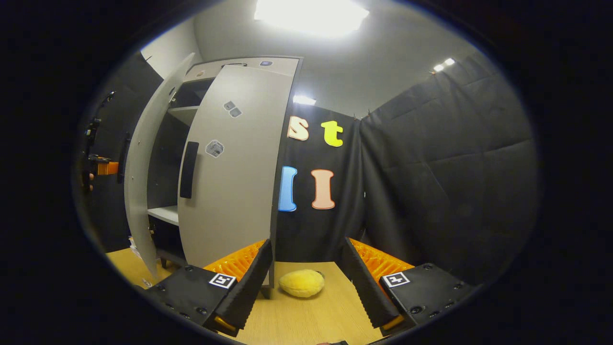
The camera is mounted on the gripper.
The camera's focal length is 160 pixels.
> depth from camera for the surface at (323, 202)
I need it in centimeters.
In camera coordinates, the surface at (323, 202) has a depth of 102.9 cm.
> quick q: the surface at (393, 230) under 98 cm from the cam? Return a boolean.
True
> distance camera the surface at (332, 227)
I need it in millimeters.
The surface at (332, 227) has a depth from the camera of 1027 mm.
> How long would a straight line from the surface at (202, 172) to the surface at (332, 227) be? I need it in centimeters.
The Euclidean distance from the surface at (202, 172) to the surface at (332, 227) measures 92.5 cm.
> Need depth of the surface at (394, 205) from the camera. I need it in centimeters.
From the lens, the surface at (394, 205) is about 79.1 cm away.
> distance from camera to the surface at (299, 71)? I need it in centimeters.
Measured from the camera, the surface at (299, 71) is 44.3 cm away.
